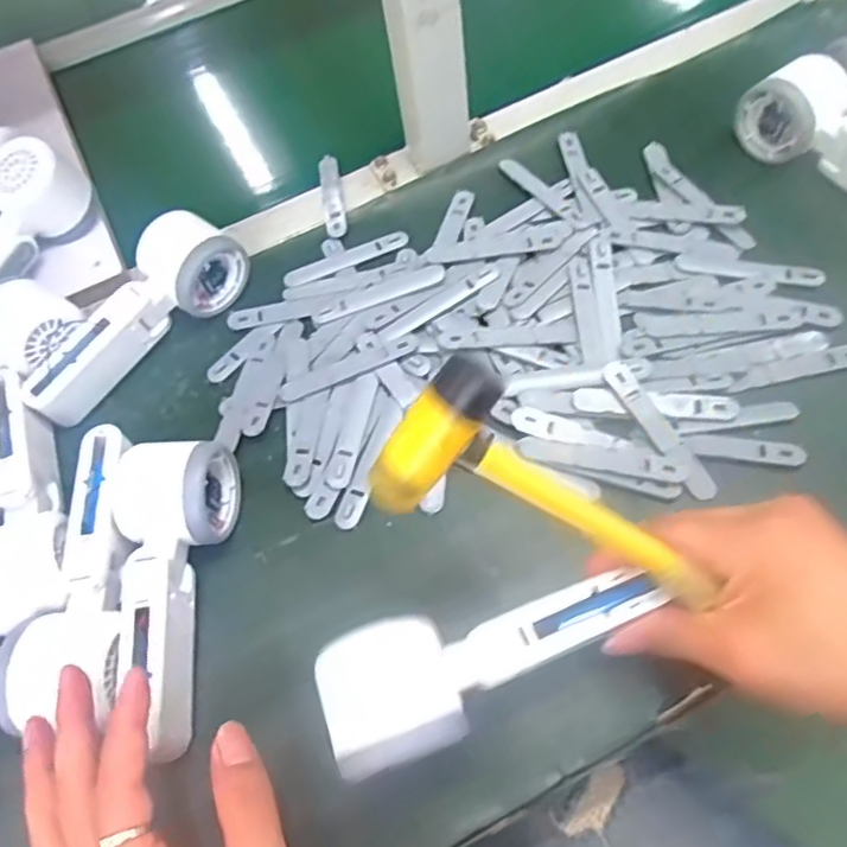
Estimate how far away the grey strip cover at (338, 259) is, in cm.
49.5
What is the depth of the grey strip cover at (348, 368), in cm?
44.2
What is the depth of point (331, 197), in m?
0.535
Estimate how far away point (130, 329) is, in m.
0.436
